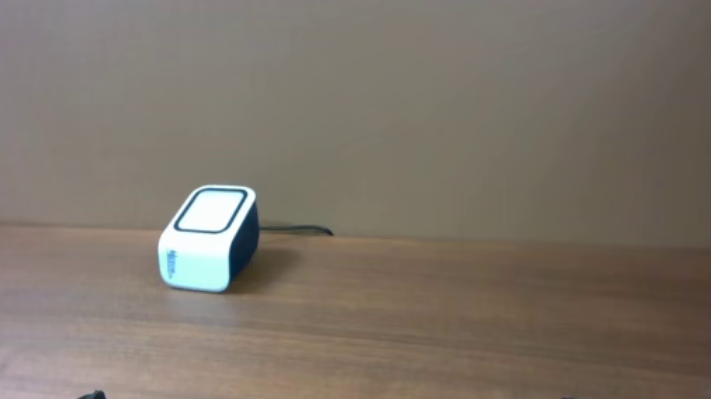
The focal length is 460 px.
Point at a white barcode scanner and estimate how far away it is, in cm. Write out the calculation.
Location: (210, 238)
Edge pixels: (160, 238), (257, 238)
Size in the image = 257 - 160 = 97 px
True size ≈ 11.1 cm
Distance from the camera = focal length * true size / size in the image = 460 * 11.1 / 97 = 52.6 cm
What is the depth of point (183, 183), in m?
0.653
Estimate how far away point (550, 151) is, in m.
0.544
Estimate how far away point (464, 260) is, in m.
0.559
